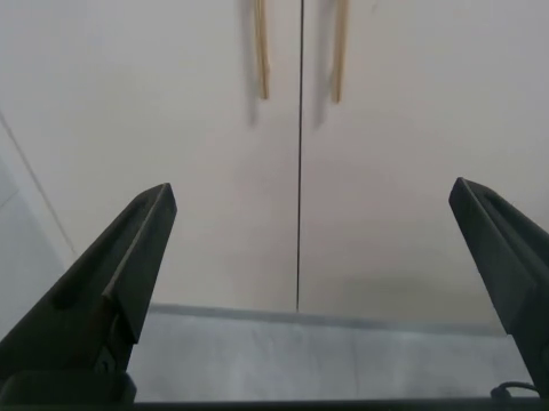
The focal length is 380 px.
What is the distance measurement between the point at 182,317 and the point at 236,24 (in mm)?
687

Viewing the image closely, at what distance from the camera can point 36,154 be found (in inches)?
20.65

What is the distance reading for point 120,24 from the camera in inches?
15.79

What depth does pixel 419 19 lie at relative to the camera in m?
0.374

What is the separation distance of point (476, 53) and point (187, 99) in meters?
0.330

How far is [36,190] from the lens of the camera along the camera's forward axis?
56.7cm

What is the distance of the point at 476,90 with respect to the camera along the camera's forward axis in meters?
0.417

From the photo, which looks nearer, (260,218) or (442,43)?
(442,43)

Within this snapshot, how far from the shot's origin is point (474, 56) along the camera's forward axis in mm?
392

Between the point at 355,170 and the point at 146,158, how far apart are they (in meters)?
0.285

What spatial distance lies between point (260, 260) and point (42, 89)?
39.7 centimetres

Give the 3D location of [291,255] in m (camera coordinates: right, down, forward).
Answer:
(0.029, 0.085, 0.633)

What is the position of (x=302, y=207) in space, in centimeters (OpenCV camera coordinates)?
(4.3, 0.3, 55.7)

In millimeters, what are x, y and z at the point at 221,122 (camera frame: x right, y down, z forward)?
(-66, -104, 472)

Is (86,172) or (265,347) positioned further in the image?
(265,347)

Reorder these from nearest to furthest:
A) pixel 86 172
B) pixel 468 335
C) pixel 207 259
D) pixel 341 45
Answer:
1. pixel 341 45
2. pixel 86 172
3. pixel 207 259
4. pixel 468 335

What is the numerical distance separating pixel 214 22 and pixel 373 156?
251 mm

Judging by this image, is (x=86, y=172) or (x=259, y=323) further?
(x=259, y=323)

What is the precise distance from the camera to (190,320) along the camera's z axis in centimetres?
87.1

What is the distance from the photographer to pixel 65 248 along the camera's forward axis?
2.141ft

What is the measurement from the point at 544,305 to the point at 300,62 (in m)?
0.381

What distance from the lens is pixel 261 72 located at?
0.410 m

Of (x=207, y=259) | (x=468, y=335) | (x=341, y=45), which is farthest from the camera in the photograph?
(x=468, y=335)
